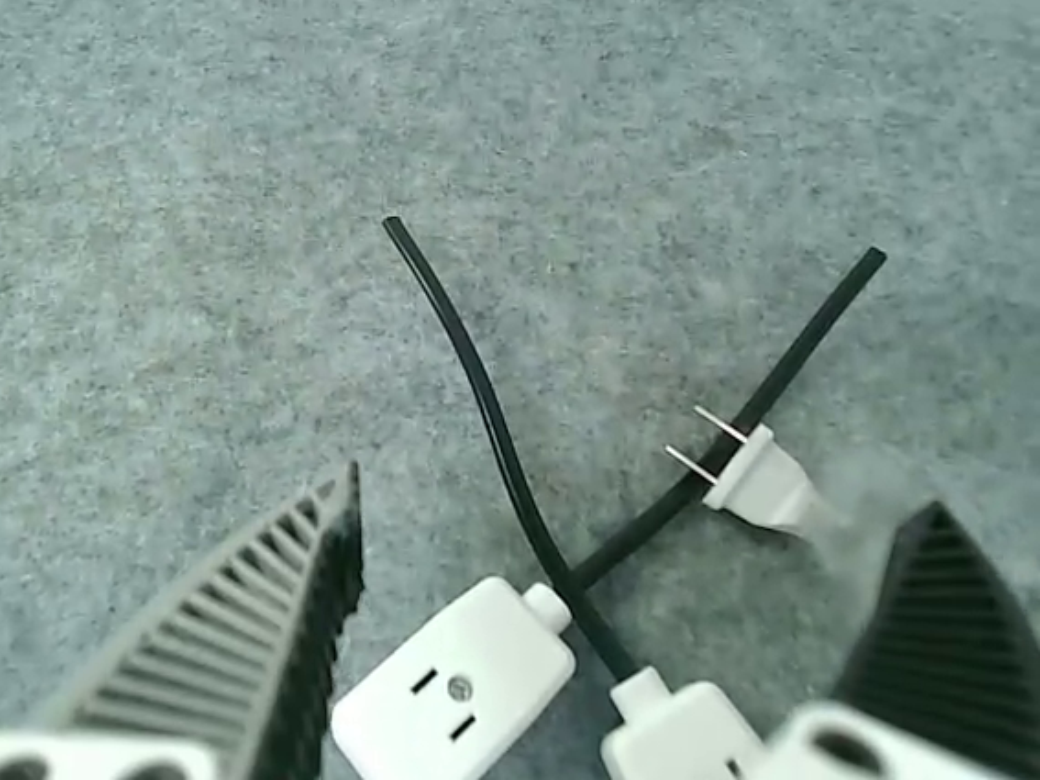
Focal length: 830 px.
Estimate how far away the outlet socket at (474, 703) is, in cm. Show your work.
Actual span ≈ 3.0 cm
Opposite edges: (413, 635), (511, 745)
Span in pixels = √((511 − 413)² + (745 − 635)²) = 147 px
Distance from the camera = focal length × actual span / span in pixels = 830 × 3.0 / 147 = 16.9 cm
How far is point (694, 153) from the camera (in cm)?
26.5
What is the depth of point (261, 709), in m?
0.08
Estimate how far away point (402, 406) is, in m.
0.23
